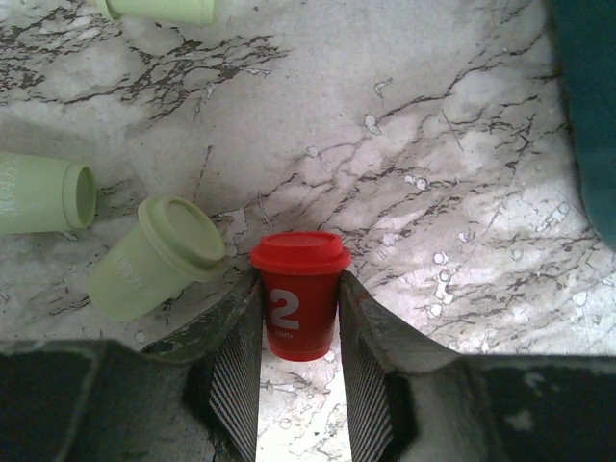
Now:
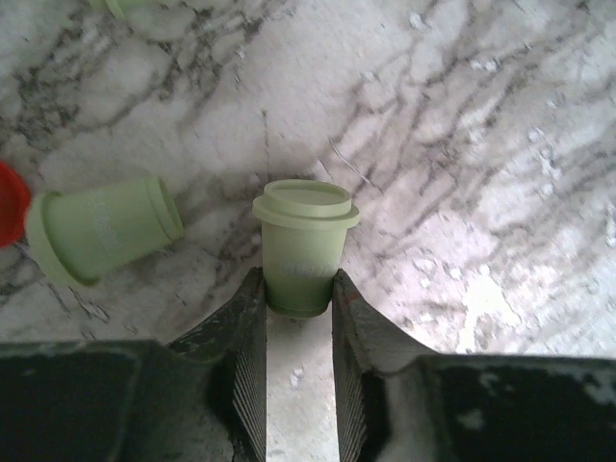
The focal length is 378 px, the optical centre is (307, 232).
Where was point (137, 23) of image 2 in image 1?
[128, 29]
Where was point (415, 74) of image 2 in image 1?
[353, 166]
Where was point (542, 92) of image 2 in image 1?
[457, 223]
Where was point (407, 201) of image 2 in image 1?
hidden
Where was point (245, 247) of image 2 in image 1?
hidden
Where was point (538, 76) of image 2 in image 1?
[458, 208]
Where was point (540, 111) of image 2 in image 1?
[450, 238]
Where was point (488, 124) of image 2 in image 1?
[402, 233]
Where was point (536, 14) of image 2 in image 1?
[471, 157]
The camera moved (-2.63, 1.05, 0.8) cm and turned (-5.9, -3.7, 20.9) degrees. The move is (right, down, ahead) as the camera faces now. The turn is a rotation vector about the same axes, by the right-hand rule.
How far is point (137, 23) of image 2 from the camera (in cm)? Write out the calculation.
Match in image 1: (128, 29)
Lens distortion: small
With the camera's turn undone = (128, 29) rotated by (5.9, 3.7, -20.9) degrees = (80, 61)
Disparity in x = 80 - 137 = -57 px
Pixels from centre = 80 - 307 = -227 px
Depth = (focal length × move right - pixels from centre × move ahead) / disparity = (378 × (-2.63) - (-227) × 0.8) / (-57) = (-994.14 - (-181.6)) / (-57) = -812.54 / (-57) = 14.3 cm
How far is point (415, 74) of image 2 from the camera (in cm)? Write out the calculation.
Match in image 1: (353, 166)
Lens distortion: small
With the camera's turn undone = (353, 166) rotated by (5.9, 3.7, -20.9) degrees = (344, 108)
Disparity in x = 344 - 415 = -71 px
Pixels from centre = 344 - 307 = 37 px
Depth = (focal length × move right - pixels from centre × move ahead) / disparity = (378 × (-2.63) - 37 × 0.8) / (-71) = (-994.14 - 29.6) / (-71) = -1023.74 / (-71) = 14.4 cm
